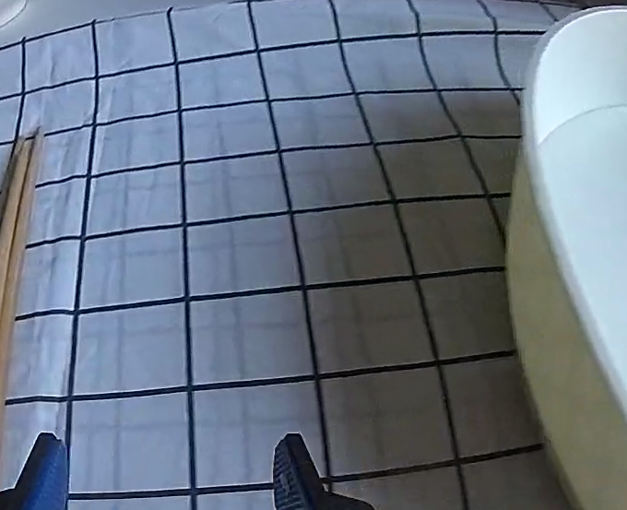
The distance from the camera to the shallow cream tray at [591, 376] is 132 millimeters.
Along the camera's viewing axis, the spot at [301, 480] is 99 millimeters out.
As the crow flies, the spot at [366, 249] to the shallow cream tray at [591, 376] is 125 millimeters.
Ranking the spot at [24, 69] and the spot at [104, 253] by depth, the farther comes out as the spot at [24, 69].
Relative to the camera, the spot at [585, 221] sits at a depth of 225 millimeters.
The spot at [595, 161] is at a depth of 246 millimeters.
From the lens, the spot at [66, 166] is about 268 millimeters away.
The estimated distance from the spot at [24, 69] to the spot at [66, 166] is 93 millimeters.
